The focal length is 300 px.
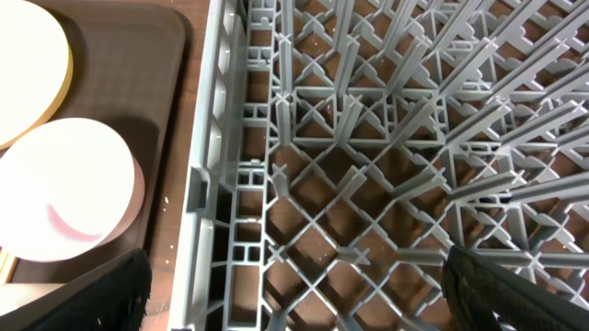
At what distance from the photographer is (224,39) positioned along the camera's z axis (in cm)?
25.0

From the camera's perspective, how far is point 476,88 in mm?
301

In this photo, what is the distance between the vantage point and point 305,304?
0.857 feet

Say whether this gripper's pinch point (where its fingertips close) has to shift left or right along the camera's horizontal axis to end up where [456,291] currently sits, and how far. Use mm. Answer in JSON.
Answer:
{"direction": "right", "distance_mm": 50}

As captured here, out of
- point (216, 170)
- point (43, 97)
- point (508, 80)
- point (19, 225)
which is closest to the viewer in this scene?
point (216, 170)

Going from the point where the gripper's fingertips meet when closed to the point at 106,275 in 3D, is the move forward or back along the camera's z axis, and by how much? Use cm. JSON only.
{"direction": "back", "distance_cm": 2.2}

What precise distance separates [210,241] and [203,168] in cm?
5.3

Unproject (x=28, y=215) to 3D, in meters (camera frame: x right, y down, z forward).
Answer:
(-0.229, 0.045, 0.257)

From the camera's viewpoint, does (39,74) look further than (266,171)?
Yes

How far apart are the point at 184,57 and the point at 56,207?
197 millimetres

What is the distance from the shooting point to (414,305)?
10.24 inches

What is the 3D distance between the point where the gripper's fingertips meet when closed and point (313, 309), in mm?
190

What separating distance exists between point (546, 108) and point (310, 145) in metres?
0.242

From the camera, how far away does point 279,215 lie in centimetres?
28.1

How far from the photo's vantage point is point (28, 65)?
32.3 centimetres

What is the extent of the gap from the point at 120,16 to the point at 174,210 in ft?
0.779

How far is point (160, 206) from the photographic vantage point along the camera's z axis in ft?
0.940

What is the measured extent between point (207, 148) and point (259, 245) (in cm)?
10.3

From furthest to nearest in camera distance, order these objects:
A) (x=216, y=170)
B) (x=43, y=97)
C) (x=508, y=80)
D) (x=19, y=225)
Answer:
1. (x=43, y=97)
2. (x=508, y=80)
3. (x=19, y=225)
4. (x=216, y=170)

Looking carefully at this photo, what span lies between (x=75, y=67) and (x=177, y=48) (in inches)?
4.45

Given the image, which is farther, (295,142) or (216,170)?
(295,142)

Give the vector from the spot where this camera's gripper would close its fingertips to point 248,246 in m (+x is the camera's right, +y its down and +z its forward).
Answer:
(-0.038, 0.037, 0.164)

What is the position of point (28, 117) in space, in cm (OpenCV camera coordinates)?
(-27.2, -4.9, 30.6)

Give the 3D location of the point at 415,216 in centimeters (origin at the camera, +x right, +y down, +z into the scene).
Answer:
(11.2, 4.8, 27.0)

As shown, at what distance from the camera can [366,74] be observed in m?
0.310

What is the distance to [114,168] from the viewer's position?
286 mm

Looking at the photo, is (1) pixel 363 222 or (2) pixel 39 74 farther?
(2) pixel 39 74
